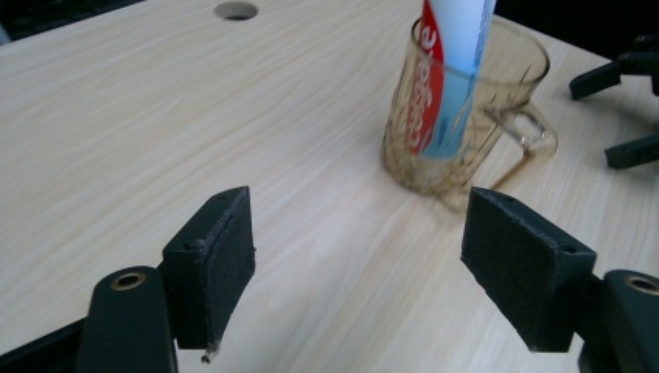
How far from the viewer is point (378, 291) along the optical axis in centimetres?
20.0

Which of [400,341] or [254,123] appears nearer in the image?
[400,341]

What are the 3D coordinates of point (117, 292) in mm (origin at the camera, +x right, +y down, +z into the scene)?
(-39, 19, 61)

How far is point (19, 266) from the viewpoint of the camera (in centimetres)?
18.7

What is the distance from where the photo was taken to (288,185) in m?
0.240

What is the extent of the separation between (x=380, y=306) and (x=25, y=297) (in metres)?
0.191

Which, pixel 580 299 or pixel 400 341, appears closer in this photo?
pixel 580 299

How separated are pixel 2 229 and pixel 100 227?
53 mm

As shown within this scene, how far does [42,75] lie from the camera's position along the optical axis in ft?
0.938

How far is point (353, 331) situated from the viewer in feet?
0.606

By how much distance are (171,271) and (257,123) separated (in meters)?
0.221

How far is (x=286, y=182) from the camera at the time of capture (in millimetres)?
242

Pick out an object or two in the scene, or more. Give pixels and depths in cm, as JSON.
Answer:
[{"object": "mug", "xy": [467, 117], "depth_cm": 19.5}, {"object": "tube", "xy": [451, 70], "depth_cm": 17.9}]

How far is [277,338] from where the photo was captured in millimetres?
178

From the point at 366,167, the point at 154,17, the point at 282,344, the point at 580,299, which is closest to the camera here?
the point at 580,299

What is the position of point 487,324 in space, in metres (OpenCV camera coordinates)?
(0.092, 0.080, 0.195)

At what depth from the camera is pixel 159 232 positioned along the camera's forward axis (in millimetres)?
208

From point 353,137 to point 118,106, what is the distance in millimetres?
192
